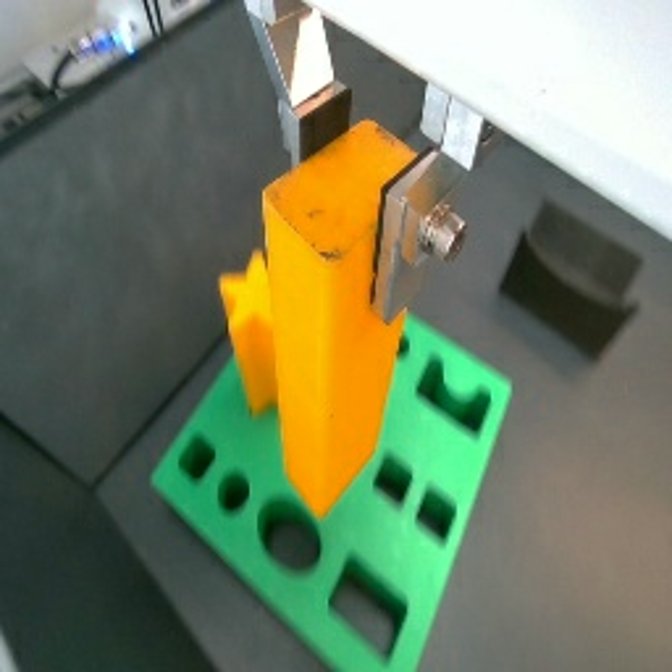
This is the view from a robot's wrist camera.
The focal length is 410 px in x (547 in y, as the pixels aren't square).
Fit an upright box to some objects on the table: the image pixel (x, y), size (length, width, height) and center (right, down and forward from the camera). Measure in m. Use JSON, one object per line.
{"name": "black curved block", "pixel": [565, 271], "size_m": [0.116, 0.111, 0.064], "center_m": [0.269, -0.058, 0.464]}

